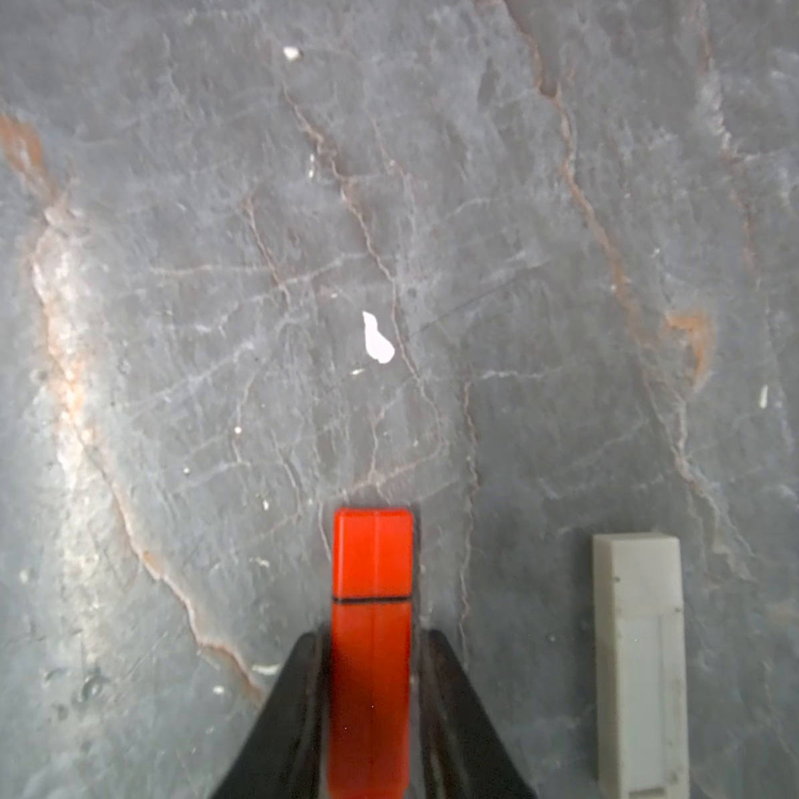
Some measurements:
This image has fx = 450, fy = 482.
Operator: In the wrist image, what vertical offset does the red usb drive located at (372, 624) have from the end effector's pointing axis? Tell me briefly.
Robot: Looks like 0.009 metres up.
